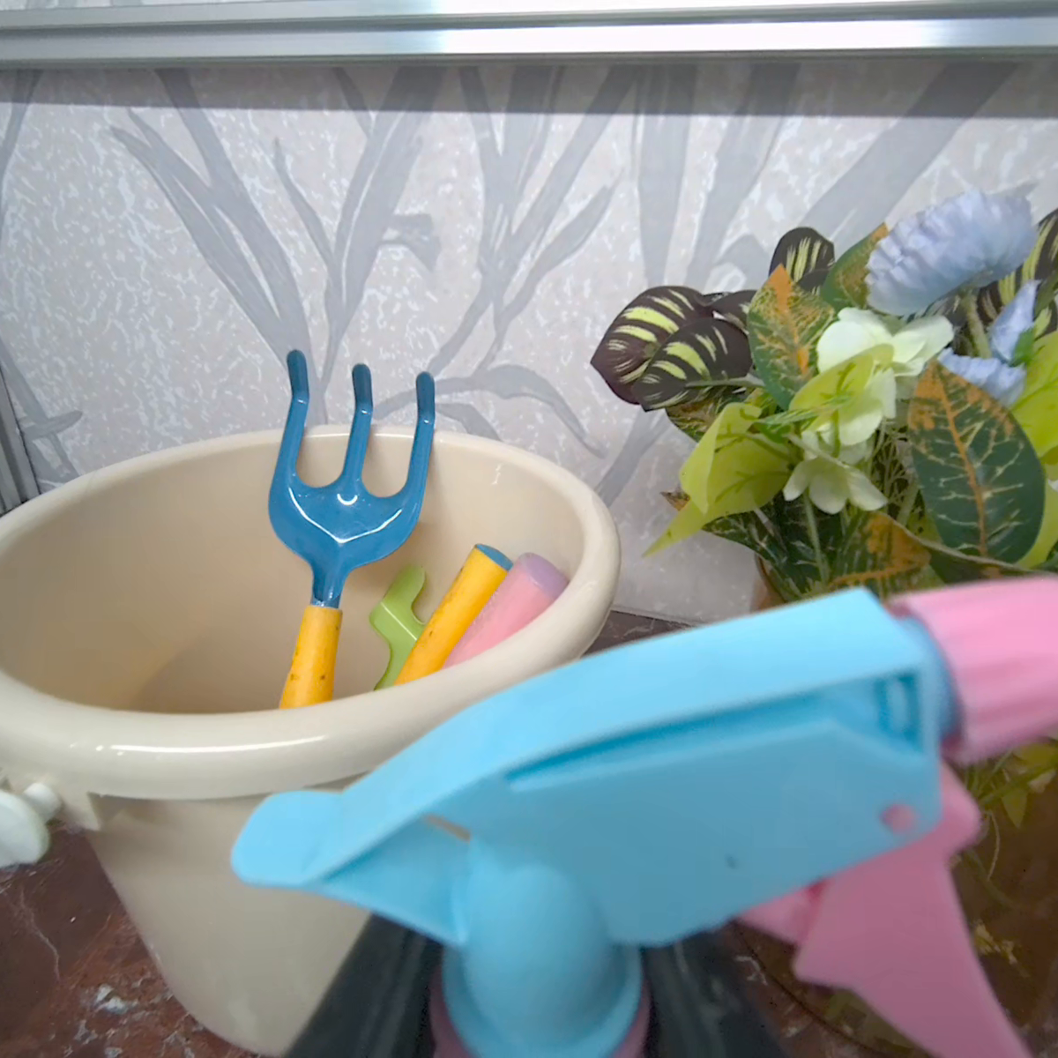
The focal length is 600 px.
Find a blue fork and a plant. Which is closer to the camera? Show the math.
Blue fork: at (339, 526), depth ~ 28.1 cm
Plant: at (921, 428), depth ~ 20.4 cm
Compare the depths: 20.4 < 28.1
Closer to the camera: plant
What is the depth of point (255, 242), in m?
0.516
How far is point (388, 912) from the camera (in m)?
0.067
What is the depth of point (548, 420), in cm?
51.0
